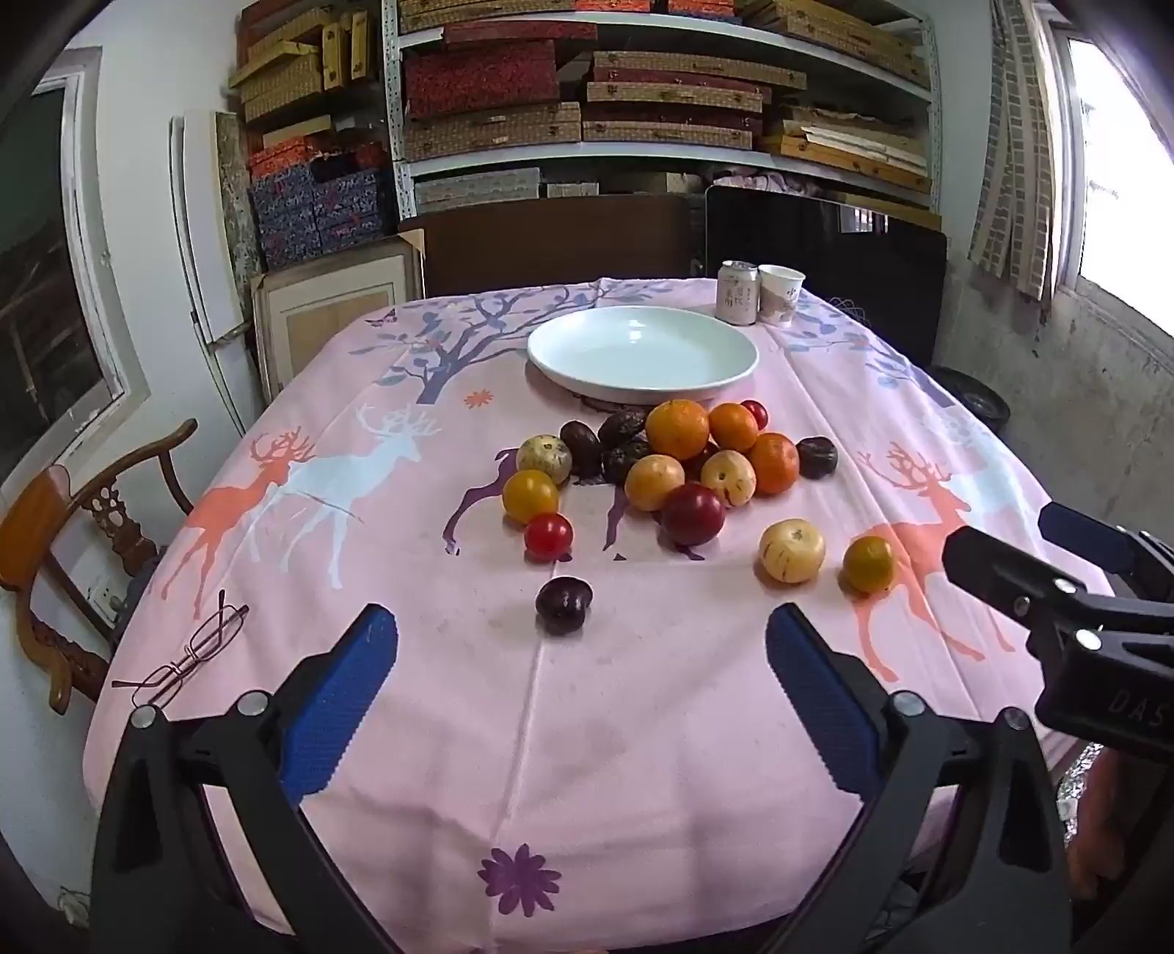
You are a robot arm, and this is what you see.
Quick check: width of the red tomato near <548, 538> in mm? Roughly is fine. 30
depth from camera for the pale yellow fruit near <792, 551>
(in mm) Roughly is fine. 244
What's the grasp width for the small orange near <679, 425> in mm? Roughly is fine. 46
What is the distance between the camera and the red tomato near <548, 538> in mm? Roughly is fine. 276
